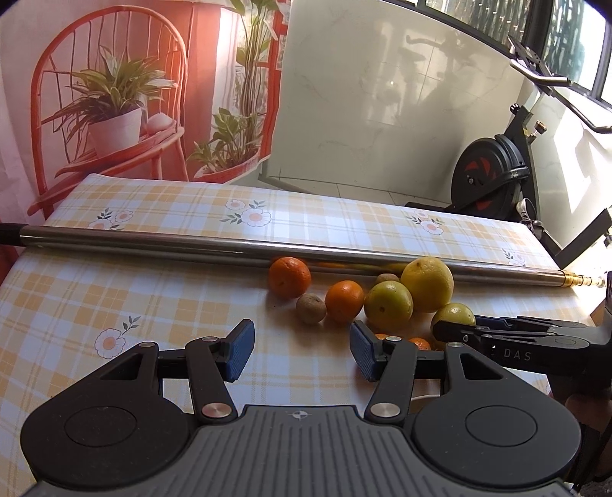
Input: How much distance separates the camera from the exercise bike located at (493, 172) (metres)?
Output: Approximately 0.976 metres
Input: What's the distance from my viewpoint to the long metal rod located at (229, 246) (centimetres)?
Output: Approximately 27.5 centimetres
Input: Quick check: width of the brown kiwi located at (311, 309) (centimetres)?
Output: Approximately 2.7 centimetres
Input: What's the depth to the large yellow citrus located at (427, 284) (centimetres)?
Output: Approximately 25.0 centimetres
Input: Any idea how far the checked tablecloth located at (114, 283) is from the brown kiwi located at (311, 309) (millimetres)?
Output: Approximately 198 millimetres
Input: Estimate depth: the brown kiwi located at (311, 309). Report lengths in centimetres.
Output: Approximately 24.3 centimetres
